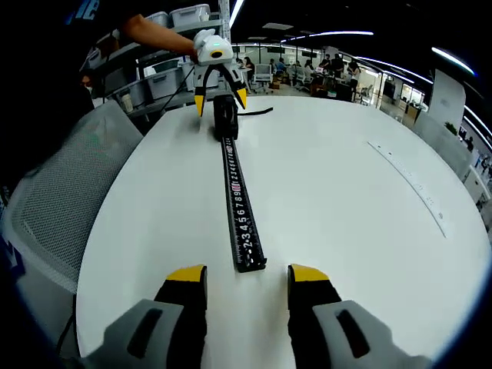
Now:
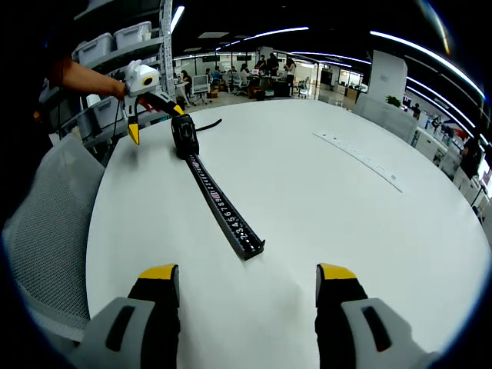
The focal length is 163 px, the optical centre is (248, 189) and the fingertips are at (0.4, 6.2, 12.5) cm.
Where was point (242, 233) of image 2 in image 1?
[247, 240]
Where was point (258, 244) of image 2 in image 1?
[259, 260]
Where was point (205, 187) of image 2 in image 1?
[229, 175]
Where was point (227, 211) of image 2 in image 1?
[242, 208]
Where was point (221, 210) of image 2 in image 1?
[234, 206]
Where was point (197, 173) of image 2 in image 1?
[226, 158]
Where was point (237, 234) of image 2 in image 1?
[241, 239]
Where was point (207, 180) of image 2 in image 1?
[235, 168]
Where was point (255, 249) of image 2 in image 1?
[253, 264]
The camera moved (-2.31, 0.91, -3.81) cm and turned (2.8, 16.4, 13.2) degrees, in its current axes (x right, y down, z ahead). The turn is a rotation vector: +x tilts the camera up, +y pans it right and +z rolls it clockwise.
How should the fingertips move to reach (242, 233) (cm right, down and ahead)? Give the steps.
Same point in image 1: (247, 240)
Lens distortion: small
Without the rotation = (247, 240) rotated by (-2.8, -16.4, -13.2) degrees = (213, 255)
Disparity in x = 213 - 242 = -29 px
Pixels from centre = 213 - 248 = -35 px
Depth = (focal length × move right - pixels from centre × move ahead) / disparity = (163 × (-2.31) - (-35) × (-3.81)) / (-29) = (-376.53 - 133.35) / (-29) = -509.88 / (-29) = 17.6 cm
Right of the camera = (x - centre x) × depth / focal length = (242 - 248) × 17.6 / 163 = -0.6 cm
Down from the camera = (y - centre y) × depth / focal length = (233 - 189) × 17.6 / 163 = 4.8 cm
Offset = (right, down, depth) - fingertips = (-0.6, 4.8, 17.6) - (0.4, 6.2, 12.5) = (-1.0, -1.4, 5.1) cm
Between the fingers? no
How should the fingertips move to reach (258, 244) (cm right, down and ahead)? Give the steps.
Same point in image 1: (259, 260)
Lens distortion: small
Without the rotation = (259, 260) rotated by (-2.8, -16.4, -13.2) degrees = (230, 271)
Disparity in x = 230 - 258 = -28 px
Pixels from centre = 230 - 248 = -18 px
Depth = (focal length × move right - pixels from centre × move ahead) / disparity = (163 × (-2.31) - (-18) × (-3.81)) / (-28) = (-376.53 - 68.58) / (-28) = -445.11 / (-28) = 15.9 cm
Right of the camera ≈ 1.0 cm
Down from the camera ≈ 5.6 cm
Offset = (right, down, depth) - fingertips = (1.0, 5.6, 15.9) - (0.4, 6.2, 12.5) = (0.6, -0.6, 3.4) cm
Between the fingers? no
